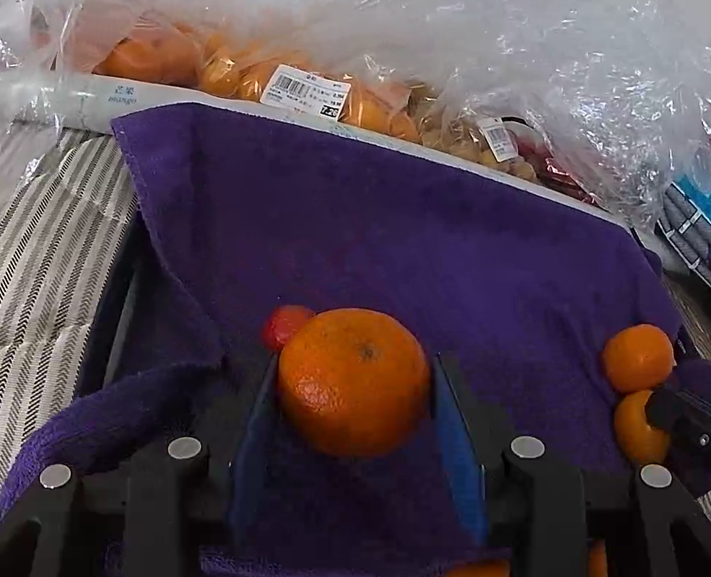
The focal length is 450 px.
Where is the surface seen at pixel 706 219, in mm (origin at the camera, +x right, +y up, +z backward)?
(336, 57, -323)

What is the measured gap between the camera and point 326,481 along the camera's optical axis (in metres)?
0.141

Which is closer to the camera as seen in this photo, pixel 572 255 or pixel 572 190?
pixel 572 255

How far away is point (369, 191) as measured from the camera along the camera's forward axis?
24.6 cm

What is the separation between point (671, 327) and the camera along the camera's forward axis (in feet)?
0.805

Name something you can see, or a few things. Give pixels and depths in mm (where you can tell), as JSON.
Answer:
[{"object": "large orange", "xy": [353, 381], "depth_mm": 104}, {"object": "small red fruit", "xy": [286, 324]}, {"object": "purple towel", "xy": [406, 241], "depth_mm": 244}]

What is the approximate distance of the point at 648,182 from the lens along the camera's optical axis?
31.6 cm

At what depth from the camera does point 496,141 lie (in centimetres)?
32.2

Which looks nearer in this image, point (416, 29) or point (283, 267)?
point (283, 267)

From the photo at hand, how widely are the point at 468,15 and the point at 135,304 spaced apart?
34.4cm

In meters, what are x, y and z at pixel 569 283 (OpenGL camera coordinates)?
(0.141, 0.001, -0.270)

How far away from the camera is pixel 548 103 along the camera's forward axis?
33.2 centimetres

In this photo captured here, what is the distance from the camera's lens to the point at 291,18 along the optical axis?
0.972 ft

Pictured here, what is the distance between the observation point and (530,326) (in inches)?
9.17

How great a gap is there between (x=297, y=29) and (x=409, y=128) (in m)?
0.120

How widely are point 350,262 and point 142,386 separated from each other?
0.414 feet

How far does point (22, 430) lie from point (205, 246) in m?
0.110

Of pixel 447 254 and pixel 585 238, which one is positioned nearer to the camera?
pixel 447 254
